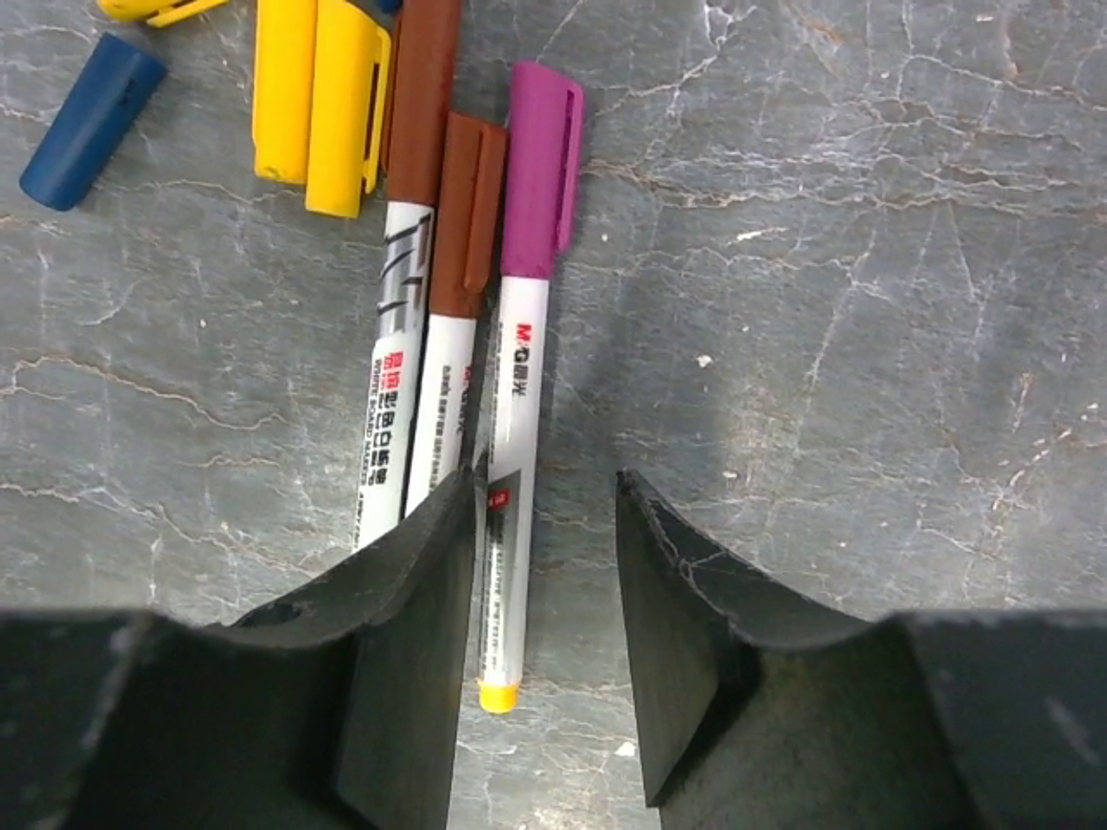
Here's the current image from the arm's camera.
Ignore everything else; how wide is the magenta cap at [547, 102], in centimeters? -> 1.4
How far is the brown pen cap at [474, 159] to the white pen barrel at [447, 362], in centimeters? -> 4.1
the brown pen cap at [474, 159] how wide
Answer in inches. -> 0.5
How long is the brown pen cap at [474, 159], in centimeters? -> 3.9
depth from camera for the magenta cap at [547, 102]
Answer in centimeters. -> 13.1
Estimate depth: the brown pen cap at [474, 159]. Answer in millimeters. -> 133
